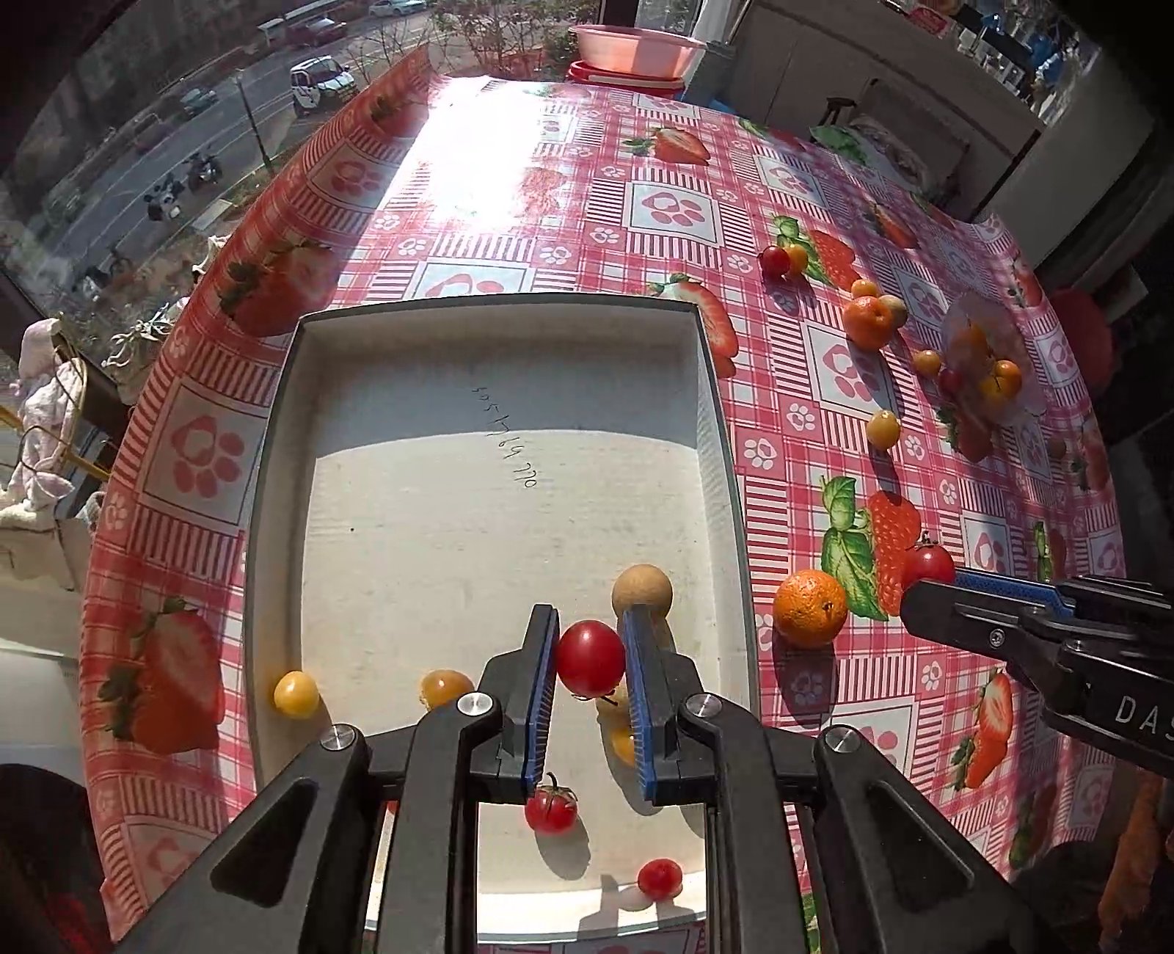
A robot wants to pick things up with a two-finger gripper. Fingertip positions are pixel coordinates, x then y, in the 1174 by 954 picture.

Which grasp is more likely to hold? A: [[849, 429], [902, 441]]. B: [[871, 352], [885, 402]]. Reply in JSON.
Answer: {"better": "A", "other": "misses"}

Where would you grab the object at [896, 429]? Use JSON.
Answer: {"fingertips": [[858, 406], [894, 465]]}

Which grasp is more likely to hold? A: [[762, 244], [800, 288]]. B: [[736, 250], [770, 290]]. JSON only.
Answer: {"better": "A", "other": "slips"}

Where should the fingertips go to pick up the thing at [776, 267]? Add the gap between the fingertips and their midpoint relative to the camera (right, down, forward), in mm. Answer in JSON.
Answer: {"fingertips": [[753, 238], [809, 294]], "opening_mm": 60, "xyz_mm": [136, -170, 274]}

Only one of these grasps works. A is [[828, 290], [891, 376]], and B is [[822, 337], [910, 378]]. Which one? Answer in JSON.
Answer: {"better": "A", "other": "slips"}

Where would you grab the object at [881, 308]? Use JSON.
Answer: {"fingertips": [[831, 299], [890, 361]]}

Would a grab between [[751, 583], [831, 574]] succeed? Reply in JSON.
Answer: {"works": true}

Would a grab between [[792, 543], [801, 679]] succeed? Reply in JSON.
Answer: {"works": true}

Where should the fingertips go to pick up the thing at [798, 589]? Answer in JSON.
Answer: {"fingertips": [[790, 553], [803, 669]]}

